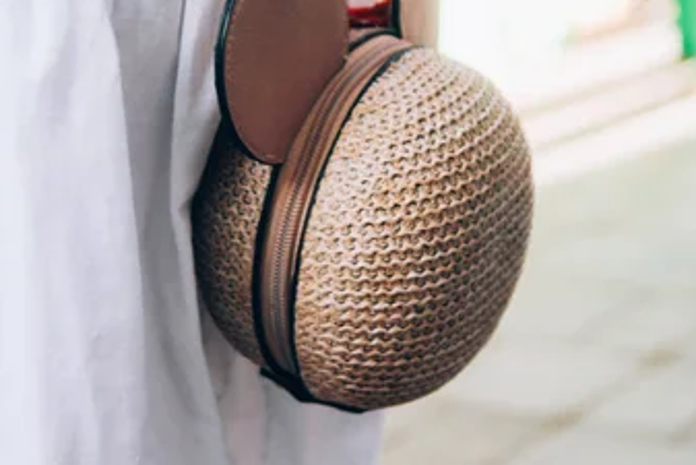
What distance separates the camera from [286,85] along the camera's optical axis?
0.94m

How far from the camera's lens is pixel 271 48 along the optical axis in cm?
93

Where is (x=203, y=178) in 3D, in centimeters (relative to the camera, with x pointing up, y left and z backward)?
(4, 10, -99)

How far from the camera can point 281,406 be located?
1133mm

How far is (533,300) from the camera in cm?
316

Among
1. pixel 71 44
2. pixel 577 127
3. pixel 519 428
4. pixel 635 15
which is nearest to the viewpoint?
pixel 71 44

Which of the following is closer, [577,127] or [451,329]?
[451,329]

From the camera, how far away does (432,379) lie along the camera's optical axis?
3.25 feet

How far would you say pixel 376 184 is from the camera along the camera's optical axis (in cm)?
92

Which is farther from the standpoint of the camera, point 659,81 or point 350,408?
point 659,81

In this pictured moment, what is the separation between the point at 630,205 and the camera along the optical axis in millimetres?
3900

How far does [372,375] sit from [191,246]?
0.15 m

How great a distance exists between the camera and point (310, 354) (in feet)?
3.10

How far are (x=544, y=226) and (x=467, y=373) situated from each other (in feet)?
3.51

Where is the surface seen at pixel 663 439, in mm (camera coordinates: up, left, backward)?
(-341, -522, -2381)

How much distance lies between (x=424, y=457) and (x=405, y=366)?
1.42 metres

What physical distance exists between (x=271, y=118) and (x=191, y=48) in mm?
71

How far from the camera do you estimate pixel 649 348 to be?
2.82 metres

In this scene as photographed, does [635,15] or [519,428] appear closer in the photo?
[519,428]

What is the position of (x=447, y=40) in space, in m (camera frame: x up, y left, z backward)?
(0.54, -0.28, -4.06)

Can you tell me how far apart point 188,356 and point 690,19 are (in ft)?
14.1

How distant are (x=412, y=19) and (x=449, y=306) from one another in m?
0.27

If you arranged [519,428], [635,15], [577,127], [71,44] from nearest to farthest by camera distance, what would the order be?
[71,44] < [519,428] < [577,127] < [635,15]
